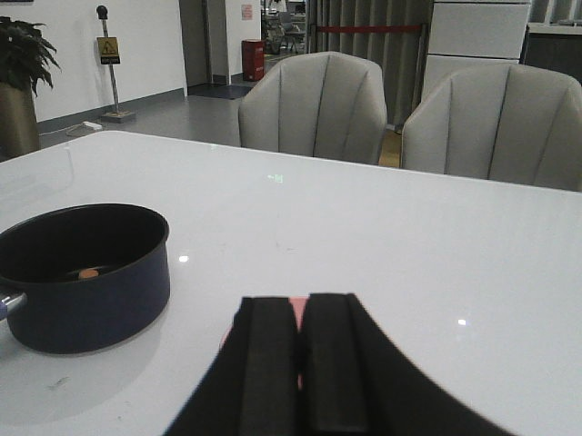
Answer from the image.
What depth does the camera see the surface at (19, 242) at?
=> 0.478m.
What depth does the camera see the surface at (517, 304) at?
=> 0.512m.
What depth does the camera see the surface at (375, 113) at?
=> 1.294m.
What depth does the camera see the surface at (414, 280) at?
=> 0.554m.
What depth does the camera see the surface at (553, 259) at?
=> 0.603m.
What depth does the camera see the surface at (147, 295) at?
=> 0.448m.
